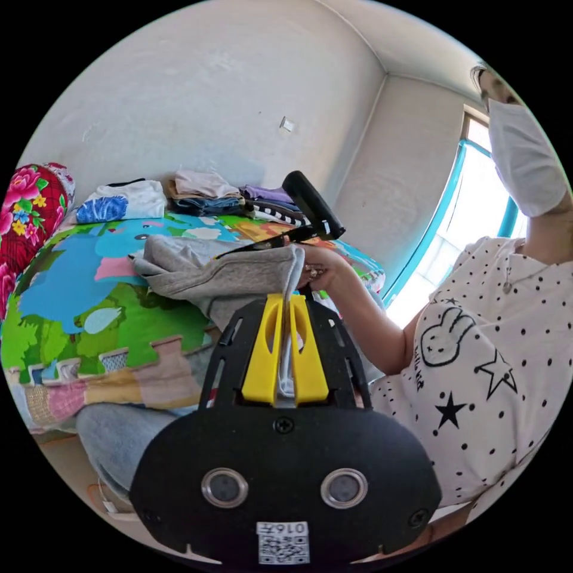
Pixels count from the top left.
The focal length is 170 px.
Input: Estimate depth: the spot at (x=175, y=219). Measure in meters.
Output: 0.564
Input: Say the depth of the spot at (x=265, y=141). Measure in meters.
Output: 0.950
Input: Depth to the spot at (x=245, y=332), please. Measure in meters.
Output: 0.087
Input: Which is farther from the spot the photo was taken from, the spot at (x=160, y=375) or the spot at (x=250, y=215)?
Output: spot at (x=250, y=215)
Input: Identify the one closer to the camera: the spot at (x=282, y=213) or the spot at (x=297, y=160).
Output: spot at (x=282, y=213)
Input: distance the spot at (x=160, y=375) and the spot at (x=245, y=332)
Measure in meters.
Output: 0.187
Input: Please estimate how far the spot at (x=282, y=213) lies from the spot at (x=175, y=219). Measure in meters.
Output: 0.603
